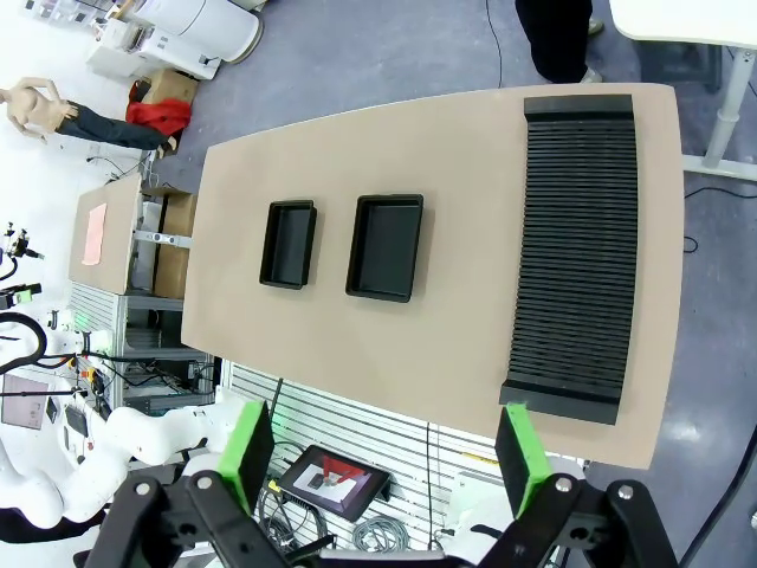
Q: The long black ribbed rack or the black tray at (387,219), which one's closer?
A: long black ribbed rack
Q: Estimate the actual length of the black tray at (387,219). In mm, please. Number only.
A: 189
